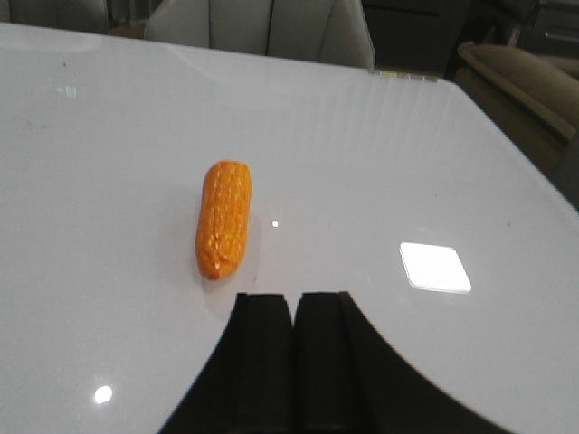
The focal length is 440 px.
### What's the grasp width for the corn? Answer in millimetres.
Probably around 40 millimetres.

